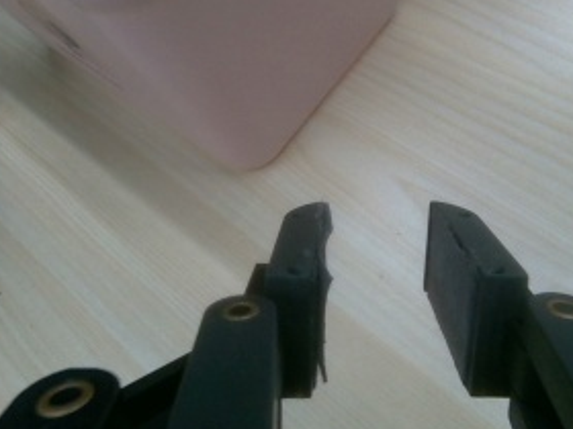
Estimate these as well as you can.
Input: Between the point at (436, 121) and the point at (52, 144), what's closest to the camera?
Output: the point at (436, 121)
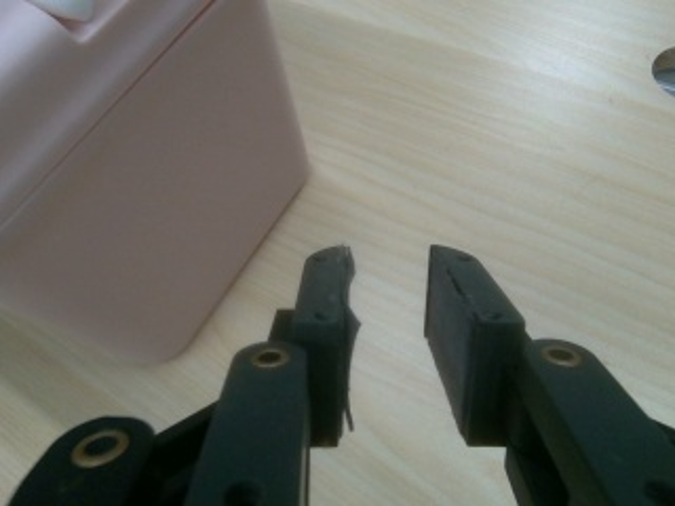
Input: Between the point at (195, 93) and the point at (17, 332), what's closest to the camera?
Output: the point at (195, 93)
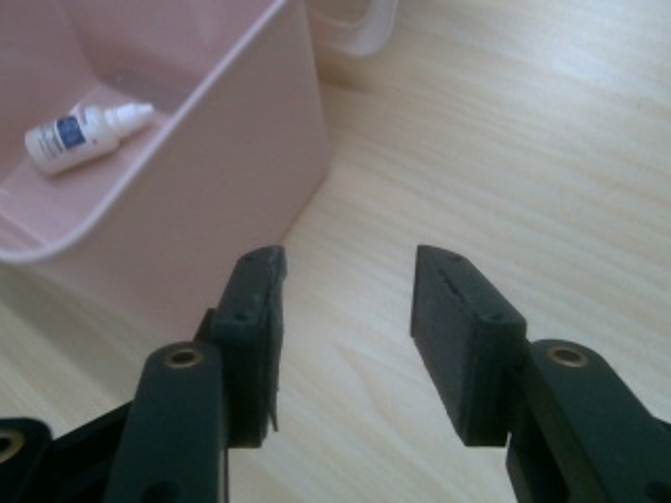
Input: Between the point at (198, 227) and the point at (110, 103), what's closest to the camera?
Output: the point at (198, 227)
